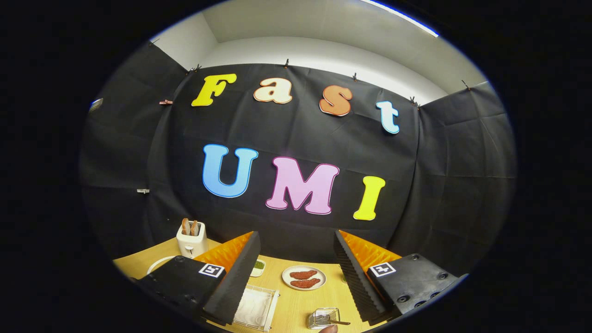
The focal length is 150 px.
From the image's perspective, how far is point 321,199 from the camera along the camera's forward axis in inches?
30.98

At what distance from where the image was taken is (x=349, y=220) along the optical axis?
0.802m

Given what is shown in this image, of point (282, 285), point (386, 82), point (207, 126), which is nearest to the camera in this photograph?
point (282, 285)

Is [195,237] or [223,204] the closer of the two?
[195,237]

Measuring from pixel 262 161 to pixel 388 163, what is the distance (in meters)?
0.743

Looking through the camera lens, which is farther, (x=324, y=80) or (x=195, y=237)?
(x=324, y=80)

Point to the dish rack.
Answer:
[255,308]

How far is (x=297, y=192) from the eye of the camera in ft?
2.546

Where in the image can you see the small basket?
[323, 318]

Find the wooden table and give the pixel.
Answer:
(296, 303)

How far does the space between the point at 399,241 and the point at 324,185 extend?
2.490 feet

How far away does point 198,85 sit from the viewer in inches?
27.69

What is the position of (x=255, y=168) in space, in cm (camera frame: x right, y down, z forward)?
(-23.1, -2.7, 75.9)

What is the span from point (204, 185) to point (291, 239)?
0.597 metres

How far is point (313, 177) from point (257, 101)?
58.8cm

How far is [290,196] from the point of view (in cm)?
77.3

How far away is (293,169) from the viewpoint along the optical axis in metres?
0.775

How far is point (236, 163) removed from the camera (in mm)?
748

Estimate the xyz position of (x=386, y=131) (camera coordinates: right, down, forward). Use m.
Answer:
(0.544, -0.296, 0.811)

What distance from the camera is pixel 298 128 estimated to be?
0.773 metres
